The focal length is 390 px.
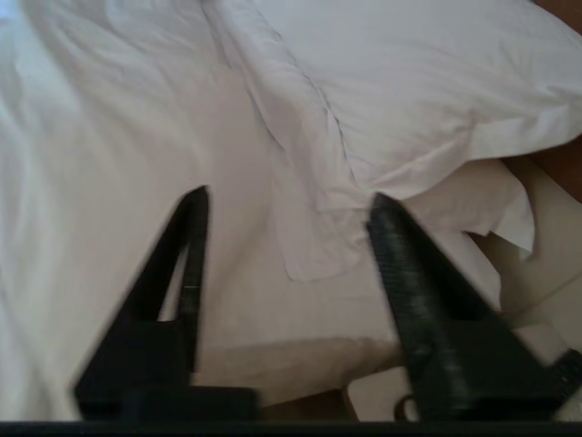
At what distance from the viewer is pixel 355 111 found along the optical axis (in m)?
0.598

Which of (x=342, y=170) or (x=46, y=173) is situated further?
(x=342, y=170)

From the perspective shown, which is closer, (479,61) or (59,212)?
(59,212)

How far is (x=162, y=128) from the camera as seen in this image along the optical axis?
1.389 feet

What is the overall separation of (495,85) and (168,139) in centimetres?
45.2

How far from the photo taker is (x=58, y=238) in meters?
0.327

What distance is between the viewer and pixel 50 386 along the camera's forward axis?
30.7 cm

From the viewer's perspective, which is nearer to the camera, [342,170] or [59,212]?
[59,212]

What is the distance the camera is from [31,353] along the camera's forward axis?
31.1cm

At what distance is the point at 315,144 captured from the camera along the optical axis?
0.657 m

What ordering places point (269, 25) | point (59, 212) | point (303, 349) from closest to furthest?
point (59, 212)
point (303, 349)
point (269, 25)

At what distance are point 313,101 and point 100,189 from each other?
0.435m

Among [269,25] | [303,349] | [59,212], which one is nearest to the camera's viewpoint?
[59,212]

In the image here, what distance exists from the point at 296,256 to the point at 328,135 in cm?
20.0

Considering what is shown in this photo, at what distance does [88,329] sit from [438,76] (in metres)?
0.550

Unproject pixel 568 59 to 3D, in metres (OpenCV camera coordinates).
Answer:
(0.391, -0.225, 0.590)

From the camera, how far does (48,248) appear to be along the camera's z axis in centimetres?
32.1

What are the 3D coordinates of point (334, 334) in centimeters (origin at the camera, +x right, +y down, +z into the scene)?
(5.8, 16.0, 55.0)

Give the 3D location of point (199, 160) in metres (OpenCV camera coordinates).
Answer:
(-0.106, -0.065, 0.445)

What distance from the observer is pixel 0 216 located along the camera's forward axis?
0.311m

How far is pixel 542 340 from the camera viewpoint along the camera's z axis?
0.718m

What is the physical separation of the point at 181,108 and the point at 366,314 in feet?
1.239

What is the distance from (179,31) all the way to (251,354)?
0.612m
